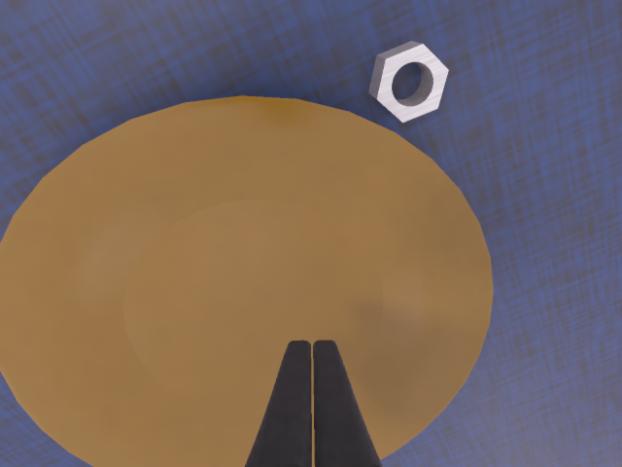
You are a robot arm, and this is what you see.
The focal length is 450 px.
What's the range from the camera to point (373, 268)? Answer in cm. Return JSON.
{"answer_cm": 22.3}

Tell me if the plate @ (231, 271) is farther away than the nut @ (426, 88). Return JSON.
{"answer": true}

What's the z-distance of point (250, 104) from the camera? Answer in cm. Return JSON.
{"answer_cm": 15.9}

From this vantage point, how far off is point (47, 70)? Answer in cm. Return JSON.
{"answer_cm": 16.8}

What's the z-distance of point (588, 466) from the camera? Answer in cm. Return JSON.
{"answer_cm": 33.5}

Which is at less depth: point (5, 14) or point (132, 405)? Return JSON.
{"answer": "point (5, 14)"}

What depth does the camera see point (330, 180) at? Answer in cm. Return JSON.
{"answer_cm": 19.2}

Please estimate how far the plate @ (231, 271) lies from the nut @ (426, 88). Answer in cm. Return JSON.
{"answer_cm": 11.8}

